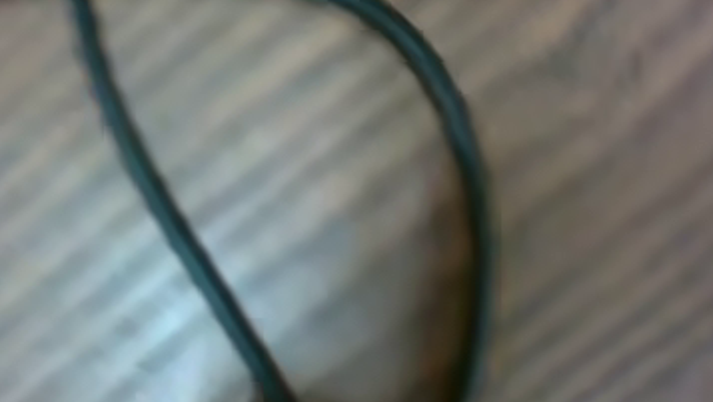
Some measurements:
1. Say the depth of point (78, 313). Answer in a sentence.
The picture puts point (78, 313) at a depth of 116 mm.
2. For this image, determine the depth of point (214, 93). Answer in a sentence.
Point (214, 93) has a depth from the camera of 119 mm.
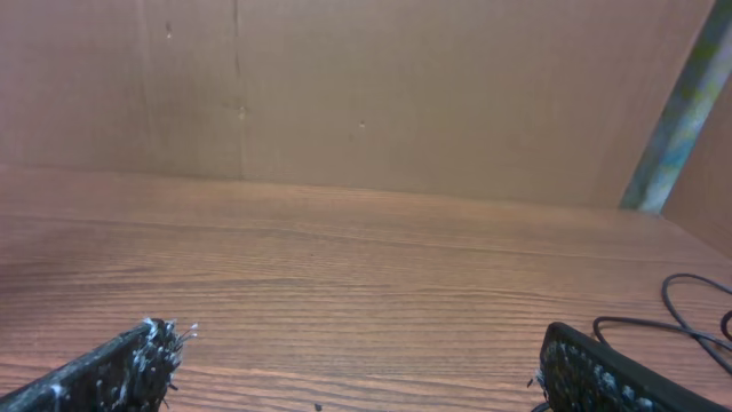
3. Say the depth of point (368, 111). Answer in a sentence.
The picture puts point (368, 111) at a depth of 587 mm.
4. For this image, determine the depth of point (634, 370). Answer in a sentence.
Point (634, 370) has a depth from the camera of 67 mm.
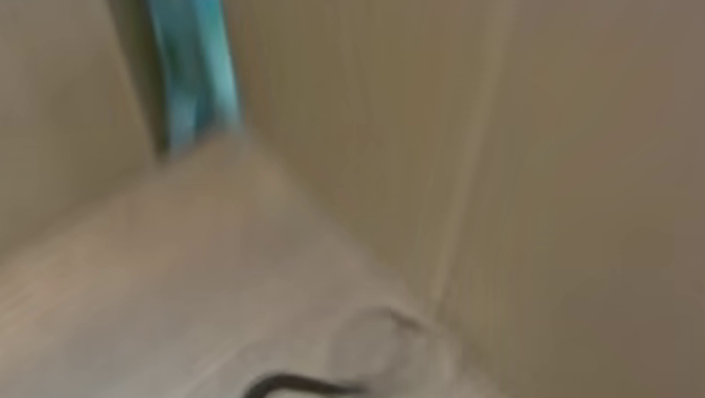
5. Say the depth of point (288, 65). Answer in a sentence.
The picture puts point (288, 65) at a depth of 432 mm.
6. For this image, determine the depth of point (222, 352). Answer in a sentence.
Point (222, 352) has a depth from the camera of 451 mm.
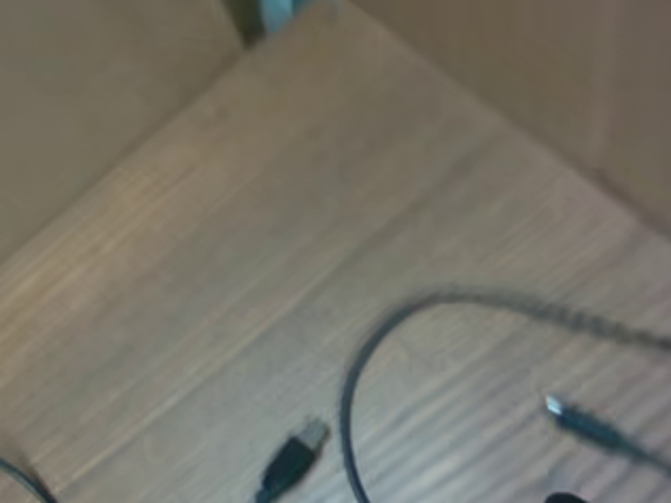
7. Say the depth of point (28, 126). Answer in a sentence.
The picture puts point (28, 126) at a depth of 401 mm.
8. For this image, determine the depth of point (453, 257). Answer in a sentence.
Point (453, 257) has a depth from the camera of 374 mm.
